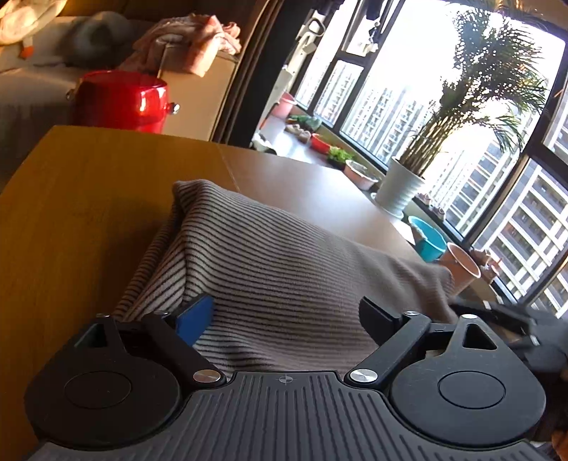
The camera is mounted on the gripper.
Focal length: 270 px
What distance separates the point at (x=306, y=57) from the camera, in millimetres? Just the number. 3586
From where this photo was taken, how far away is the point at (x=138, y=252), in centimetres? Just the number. 17.9
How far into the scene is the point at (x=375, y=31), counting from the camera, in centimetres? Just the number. 229.2
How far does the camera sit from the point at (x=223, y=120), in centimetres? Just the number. 102.1
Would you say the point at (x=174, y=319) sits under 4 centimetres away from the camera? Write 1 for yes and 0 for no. 0
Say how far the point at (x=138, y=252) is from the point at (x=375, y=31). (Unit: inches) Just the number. 131.2
